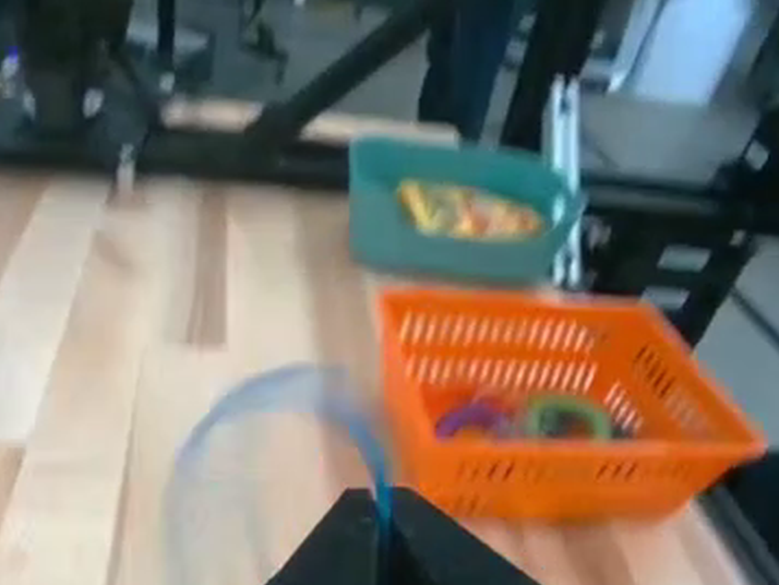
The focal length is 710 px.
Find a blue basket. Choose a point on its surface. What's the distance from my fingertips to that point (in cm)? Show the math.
Where the fingertips would meet: at (384, 516), depth ≈ 11.0 cm
Blue basket: at (393, 247), depth ≈ 46.8 cm
Forward = object depth − fingertip depth = 46.8 − 11.0 = 35.8 cm
Right of the fingertips ≈ 3.9 cm
Down from the fingertips ≈ -11.5 cm
Distance = √(forward² + right² + down²) = √(35.8² + 3.9² + (-11.5)²) = 37.8 cm
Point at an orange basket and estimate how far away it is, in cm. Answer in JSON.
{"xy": [511, 345], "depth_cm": 37.7}
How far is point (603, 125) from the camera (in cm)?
313.6
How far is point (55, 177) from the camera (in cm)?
52.8
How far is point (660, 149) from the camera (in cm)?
296.8
